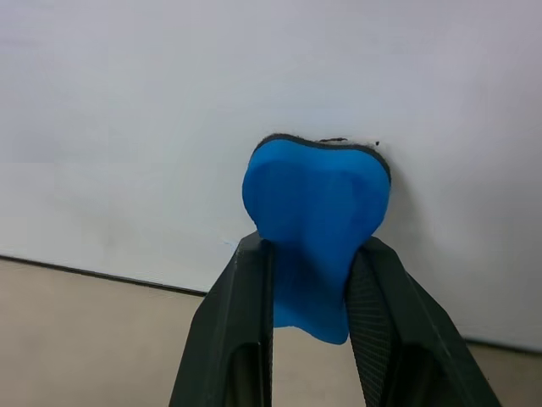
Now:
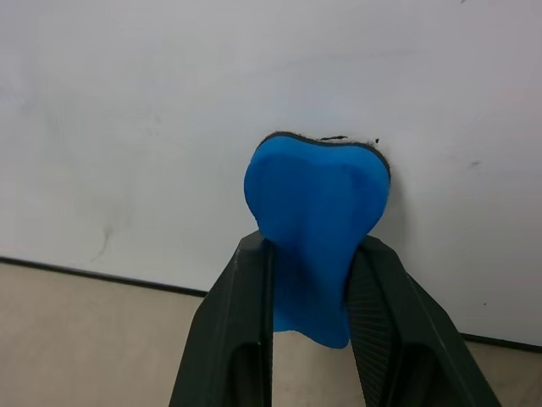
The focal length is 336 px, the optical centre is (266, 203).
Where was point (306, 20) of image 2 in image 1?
[246, 56]
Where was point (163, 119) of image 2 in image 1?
[139, 141]
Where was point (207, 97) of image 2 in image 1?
[173, 123]
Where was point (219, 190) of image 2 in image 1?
[197, 198]
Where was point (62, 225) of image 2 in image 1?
[72, 228]
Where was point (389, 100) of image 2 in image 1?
[330, 120]
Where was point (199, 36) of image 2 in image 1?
[157, 73]
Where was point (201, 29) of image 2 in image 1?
[158, 67]
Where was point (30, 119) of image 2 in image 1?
[32, 145]
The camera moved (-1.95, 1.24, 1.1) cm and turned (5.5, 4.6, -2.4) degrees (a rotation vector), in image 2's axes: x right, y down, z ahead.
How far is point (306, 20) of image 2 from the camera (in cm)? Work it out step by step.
Same point in image 1: (246, 56)
Lens distortion: small
With the camera's turn undone = (246, 56) rotated by (-5.5, -4.6, 2.4) degrees = (225, 91)
Parallax in x = 225 - 306 = -81 px
Pixels from centre = 225 - 266 = -41 px
Depth = (focal length * move right - pixels from centre * move ahead) / parallax = (336 * (-1.95) - (-41) * 1.1) / (-81) = (-655.2 - (-45.1)) / (-81) = -610.1 / (-81) = 7.5 cm
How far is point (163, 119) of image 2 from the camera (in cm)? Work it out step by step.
Same point in image 1: (139, 141)
Lens distortion: small
With the camera's turn undone = (139, 141) rotated by (-5.5, -4.6, 2.4) degrees = (111, 166)
Parallax in x = 111 - 163 = -52 px
Pixels from centre = 111 - 266 = -155 px
Depth = (focal length * move right - pixels from centre * move ahead) / parallax = (336 * (-1.95) - (-155) * 1.1) / (-52) = (-655.2 - (-170.5)) / (-52) = -484.7 / (-52) = 9.3 cm
